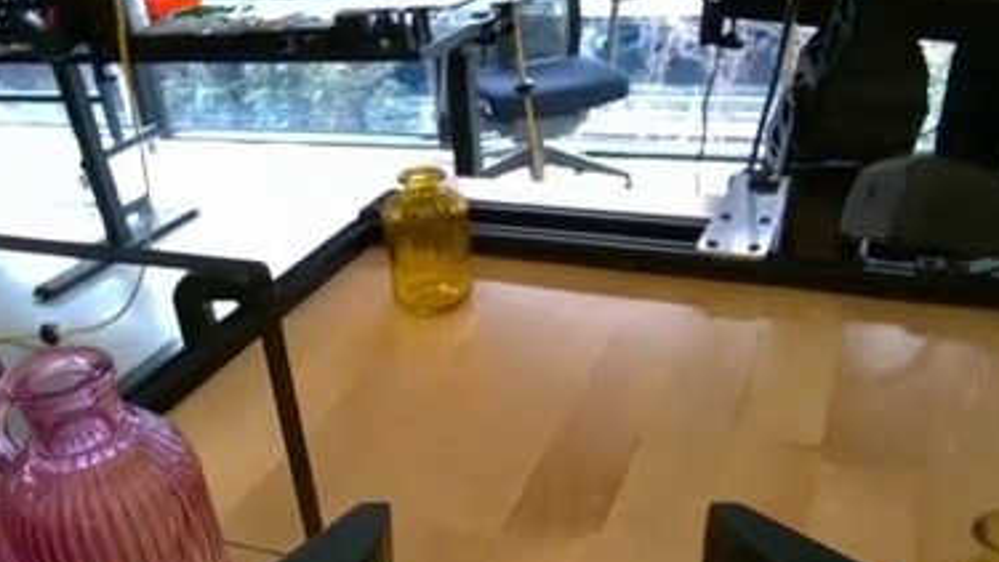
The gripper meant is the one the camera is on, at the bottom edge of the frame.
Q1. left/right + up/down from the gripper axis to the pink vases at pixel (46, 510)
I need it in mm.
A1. left: 137 mm, then down: 68 mm

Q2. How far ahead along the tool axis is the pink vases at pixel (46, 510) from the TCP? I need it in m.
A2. about 0.134 m

